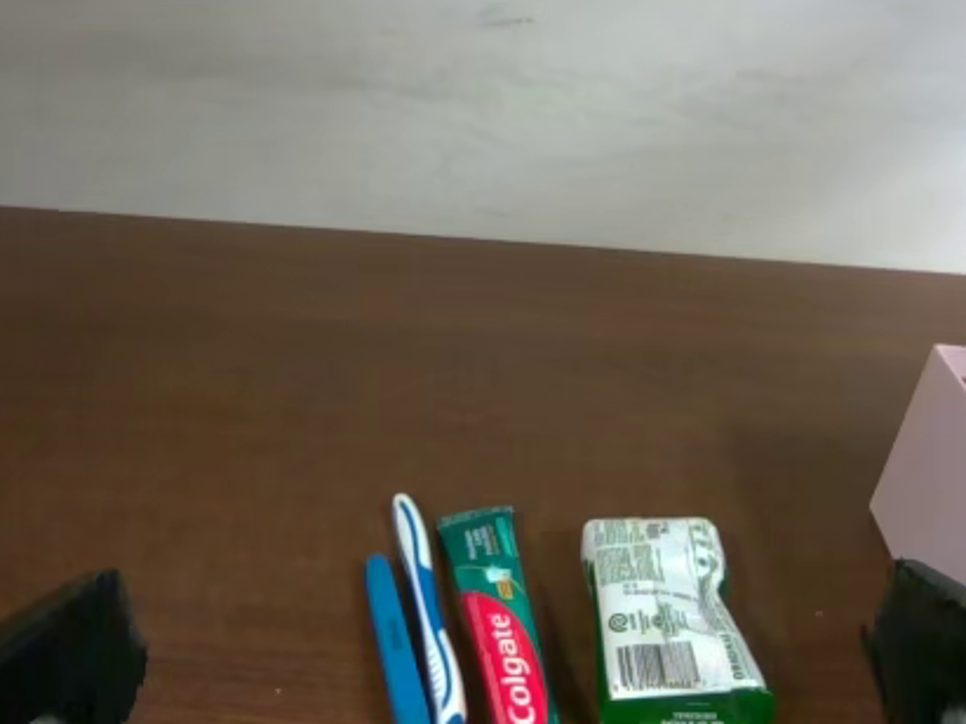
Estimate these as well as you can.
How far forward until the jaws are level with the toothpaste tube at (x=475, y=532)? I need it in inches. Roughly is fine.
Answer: 7
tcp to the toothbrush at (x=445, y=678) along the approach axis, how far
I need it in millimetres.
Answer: 113
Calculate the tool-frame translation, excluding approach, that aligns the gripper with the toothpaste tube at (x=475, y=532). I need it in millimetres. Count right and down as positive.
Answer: [-16, 147]
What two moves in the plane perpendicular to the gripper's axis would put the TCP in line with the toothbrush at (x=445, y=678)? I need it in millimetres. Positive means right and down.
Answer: [-23, 150]
